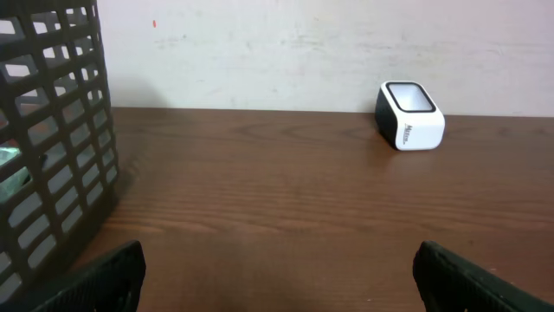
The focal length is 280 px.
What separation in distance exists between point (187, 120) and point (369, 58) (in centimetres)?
38.1

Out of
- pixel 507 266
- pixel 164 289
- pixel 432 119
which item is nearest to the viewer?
pixel 164 289

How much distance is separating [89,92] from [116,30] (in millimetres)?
329

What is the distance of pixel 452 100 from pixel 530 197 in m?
0.293

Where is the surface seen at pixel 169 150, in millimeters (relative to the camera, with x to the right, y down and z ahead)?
(-178, -10, 452)

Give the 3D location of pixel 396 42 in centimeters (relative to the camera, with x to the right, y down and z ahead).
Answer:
(22.8, -22.3, 54.9)

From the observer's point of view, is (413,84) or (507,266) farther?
(413,84)

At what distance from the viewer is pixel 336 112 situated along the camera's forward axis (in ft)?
2.002

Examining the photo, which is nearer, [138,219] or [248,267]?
[248,267]

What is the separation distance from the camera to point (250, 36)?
20.91 inches

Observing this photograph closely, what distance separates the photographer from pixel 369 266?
282mm

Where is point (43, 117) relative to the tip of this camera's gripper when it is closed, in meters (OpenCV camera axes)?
(-0.161, -0.060, 0.096)

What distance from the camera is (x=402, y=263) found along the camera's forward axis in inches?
11.28

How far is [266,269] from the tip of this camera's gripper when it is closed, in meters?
0.195

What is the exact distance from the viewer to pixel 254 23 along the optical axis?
52.0 centimetres

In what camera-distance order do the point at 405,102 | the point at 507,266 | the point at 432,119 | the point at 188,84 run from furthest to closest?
the point at 188,84
the point at 405,102
the point at 432,119
the point at 507,266

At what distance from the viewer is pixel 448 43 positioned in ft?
1.818

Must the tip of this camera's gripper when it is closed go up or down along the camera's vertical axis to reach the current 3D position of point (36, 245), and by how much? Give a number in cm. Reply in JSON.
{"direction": "down", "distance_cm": 2.8}

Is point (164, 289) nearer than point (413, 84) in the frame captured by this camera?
Yes

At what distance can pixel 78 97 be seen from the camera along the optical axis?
0.233 metres

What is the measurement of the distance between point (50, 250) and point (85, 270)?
0.671ft

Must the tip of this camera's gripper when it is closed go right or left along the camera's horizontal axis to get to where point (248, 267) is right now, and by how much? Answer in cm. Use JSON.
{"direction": "left", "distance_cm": 3.0}

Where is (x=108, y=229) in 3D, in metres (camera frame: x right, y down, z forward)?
(-0.188, 0.080, 0.307)

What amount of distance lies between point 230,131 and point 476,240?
39.9 centimetres

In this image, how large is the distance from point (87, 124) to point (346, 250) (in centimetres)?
27.9

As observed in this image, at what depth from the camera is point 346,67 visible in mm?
569

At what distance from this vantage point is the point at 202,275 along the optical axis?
0.873 feet
